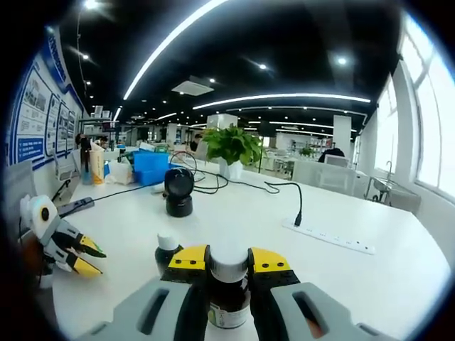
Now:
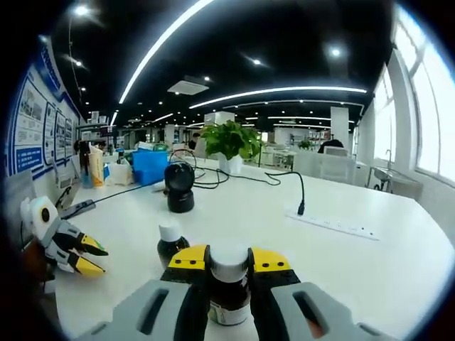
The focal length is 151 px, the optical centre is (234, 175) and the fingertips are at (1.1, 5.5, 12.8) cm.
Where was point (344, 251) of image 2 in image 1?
[338, 265]
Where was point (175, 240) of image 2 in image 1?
[172, 249]
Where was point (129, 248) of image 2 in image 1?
[126, 250]
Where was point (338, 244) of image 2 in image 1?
[332, 257]
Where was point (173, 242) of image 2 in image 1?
[171, 251]
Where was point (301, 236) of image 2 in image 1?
[296, 248]
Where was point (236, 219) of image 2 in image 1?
[233, 227]
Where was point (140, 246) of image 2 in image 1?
[137, 249]
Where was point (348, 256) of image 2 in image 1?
[342, 270]
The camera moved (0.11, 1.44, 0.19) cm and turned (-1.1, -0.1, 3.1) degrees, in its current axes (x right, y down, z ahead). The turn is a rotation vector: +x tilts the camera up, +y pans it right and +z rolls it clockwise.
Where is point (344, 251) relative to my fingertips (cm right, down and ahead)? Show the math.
Same point in image 1: (338, 265)
Lens distortion: too large to triangulate
Depth by eye ≈ 22.1 cm
Right of the camera ≈ 23.0 cm
Down from the camera ≈ 16.1 cm
From the fingertips = (right, down, depth) - fingertips = (23.0, 16.1, 22.1) - (1.1, 5.5, 12.8) = (21.9, 10.6, 9.3) cm
Between the fingers? no
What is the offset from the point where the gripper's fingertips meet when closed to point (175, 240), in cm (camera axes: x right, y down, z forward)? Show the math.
Same point in image 1: (172, 249)
Lens distortion: too large to triangulate
Depth by eye ≈ 16.8 cm
Right of the camera ≈ -7.5 cm
Down from the camera ≈ 8.3 cm
From the fingertips = (right, down, depth) - fingertips = (-7.5, 8.3, 16.8) - (1.1, 5.5, 12.8) = (-8.6, 2.8, 4.0) cm
Between the fingers? no
